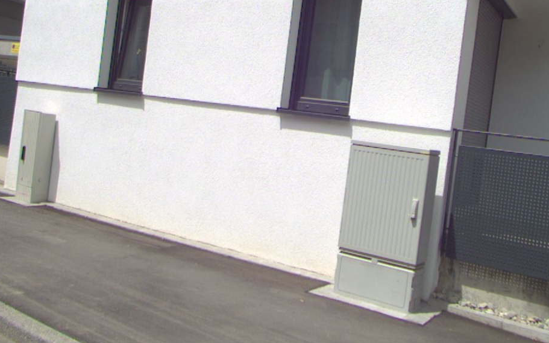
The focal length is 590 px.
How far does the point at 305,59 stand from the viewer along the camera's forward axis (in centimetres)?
652

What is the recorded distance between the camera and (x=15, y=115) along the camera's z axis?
878cm

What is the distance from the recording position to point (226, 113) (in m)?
6.83

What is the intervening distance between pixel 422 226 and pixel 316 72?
7.70ft

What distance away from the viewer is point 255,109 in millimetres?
6626

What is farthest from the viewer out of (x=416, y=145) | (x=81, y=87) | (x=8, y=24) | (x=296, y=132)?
(x=8, y=24)

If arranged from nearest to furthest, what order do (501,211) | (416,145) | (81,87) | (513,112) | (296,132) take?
(501,211), (416,145), (296,132), (513,112), (81,87)

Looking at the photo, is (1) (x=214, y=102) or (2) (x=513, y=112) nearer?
(1) (x=214, y=102)

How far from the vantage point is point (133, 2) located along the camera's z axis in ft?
26.3

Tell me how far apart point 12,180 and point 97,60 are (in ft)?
7.71

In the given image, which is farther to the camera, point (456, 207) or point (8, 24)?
point (8, 24)

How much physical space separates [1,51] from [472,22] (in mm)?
10607

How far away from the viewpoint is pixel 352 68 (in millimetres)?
6437

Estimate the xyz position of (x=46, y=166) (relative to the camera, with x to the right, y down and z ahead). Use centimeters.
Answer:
(-317, -8, 826)

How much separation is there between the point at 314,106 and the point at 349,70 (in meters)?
0.57

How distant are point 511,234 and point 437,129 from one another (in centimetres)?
111

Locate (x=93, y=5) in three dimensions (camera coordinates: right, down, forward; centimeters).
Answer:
(-247, -218, 797)

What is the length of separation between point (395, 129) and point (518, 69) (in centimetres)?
274

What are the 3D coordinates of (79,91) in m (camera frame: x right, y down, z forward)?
(-2.69, -1.06, 8.13)

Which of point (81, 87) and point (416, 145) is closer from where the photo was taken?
point (416, 145)

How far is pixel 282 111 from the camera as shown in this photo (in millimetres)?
6281

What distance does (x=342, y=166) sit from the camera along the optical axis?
19.9 feet

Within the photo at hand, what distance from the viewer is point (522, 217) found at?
519 cm
